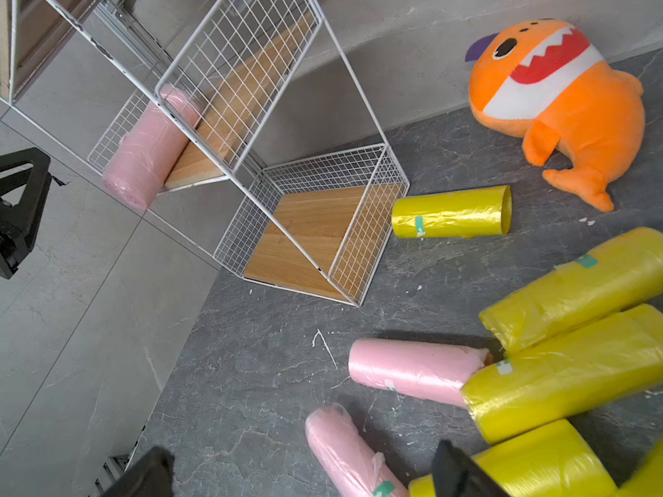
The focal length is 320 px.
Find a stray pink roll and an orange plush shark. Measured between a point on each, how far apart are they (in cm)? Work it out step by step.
Stray pink roll: at (424, 370), depth ≈ 30.3 cm
Orange plush shark: at (549, 93), depth ≈ 32.4 cm
Gap across the image ≈ 29.4 cm
Depth gap = 32.4 − 30.3 = 2.1 cm
Distance = √(gap across the image² + depth gap²) = √(29.4² + 2.1²) = 29.5 cm
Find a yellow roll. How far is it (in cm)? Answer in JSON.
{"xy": [640, 265], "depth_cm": 23.7}
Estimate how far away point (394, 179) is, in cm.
49.8
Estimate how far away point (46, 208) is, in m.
0.56
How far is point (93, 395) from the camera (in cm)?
62.6
